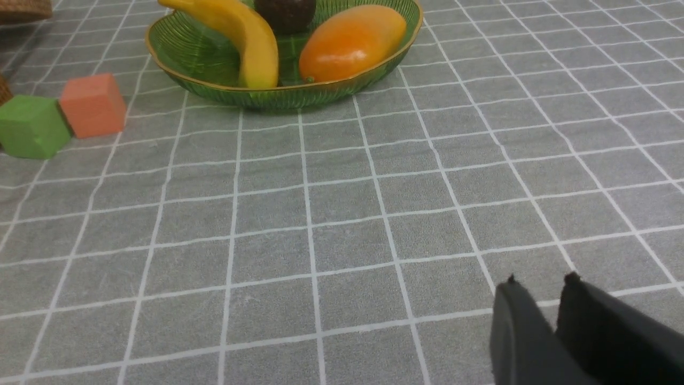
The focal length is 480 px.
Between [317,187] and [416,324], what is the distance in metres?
0.125

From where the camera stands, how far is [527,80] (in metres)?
0.427

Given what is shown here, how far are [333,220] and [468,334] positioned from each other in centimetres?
11.1

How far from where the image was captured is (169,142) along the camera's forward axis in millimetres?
385

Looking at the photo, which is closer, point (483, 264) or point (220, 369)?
point (220, 369)

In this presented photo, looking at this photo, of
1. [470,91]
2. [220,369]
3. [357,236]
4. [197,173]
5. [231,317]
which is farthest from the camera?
[470,91]

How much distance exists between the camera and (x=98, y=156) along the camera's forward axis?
376mm

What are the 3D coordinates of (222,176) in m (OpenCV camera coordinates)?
(-0.094, -0.018, 0.349)

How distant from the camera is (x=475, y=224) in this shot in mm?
301

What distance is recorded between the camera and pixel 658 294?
0.842ft

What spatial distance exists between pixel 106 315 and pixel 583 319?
0.249 meters

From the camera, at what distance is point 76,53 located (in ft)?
1.694

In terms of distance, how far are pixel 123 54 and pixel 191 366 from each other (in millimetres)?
391

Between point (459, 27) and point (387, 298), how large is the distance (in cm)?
36.0

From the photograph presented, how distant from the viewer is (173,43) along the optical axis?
1.531ft

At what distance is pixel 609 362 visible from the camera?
0.285 feet

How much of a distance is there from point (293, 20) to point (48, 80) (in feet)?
0.807

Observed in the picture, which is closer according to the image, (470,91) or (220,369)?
(220,369)

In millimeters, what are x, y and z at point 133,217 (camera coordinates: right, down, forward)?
(-145, 11, 322)

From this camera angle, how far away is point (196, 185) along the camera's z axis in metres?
0.343

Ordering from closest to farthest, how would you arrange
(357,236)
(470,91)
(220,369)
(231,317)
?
(220,369) → (231,317) → (357,236) → (470,91)

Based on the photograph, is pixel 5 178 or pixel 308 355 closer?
pixel 308 355

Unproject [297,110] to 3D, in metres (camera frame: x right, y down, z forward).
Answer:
(-0.047, -0.077, 0.410)
